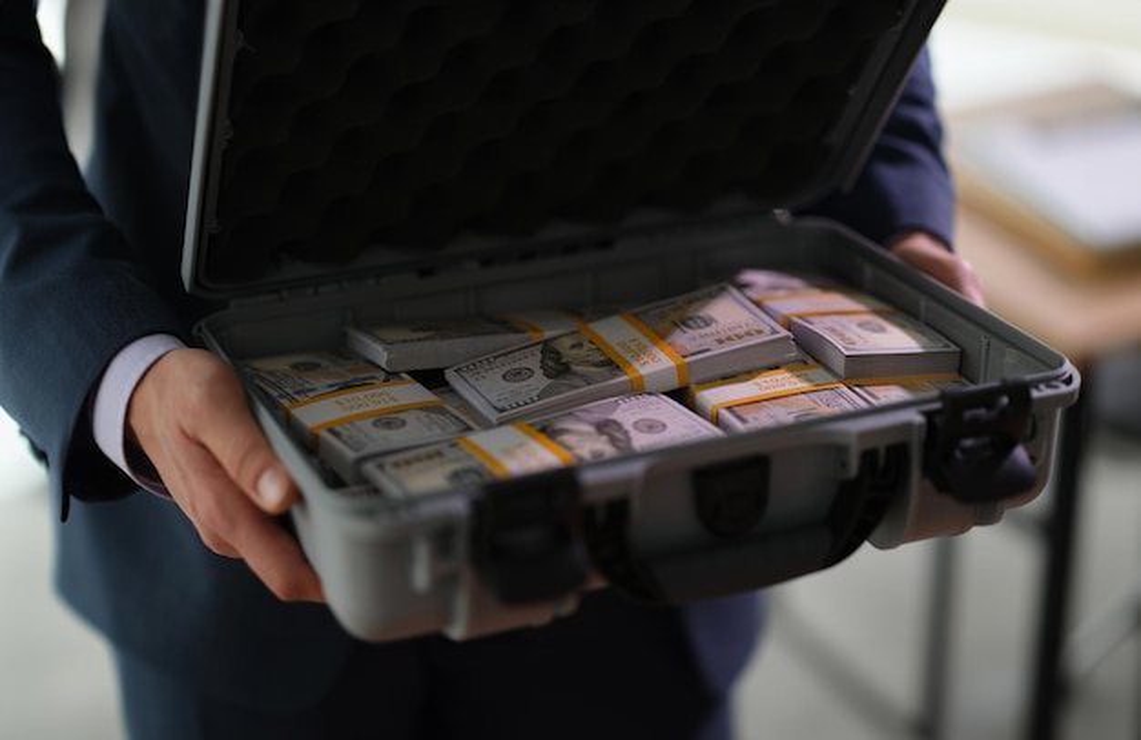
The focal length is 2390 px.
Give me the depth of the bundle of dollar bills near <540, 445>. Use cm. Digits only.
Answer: 99.7
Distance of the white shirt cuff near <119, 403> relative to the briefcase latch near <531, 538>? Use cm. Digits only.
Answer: 19.9
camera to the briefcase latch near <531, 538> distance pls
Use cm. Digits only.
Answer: 91.1
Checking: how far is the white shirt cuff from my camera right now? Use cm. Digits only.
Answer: 99.5
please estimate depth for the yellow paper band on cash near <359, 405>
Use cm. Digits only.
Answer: 103.9
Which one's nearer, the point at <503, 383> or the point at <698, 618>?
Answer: point at <503, 383>
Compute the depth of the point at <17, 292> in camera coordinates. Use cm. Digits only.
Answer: 102.6
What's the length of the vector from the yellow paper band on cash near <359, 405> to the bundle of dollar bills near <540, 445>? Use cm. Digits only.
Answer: 9.1
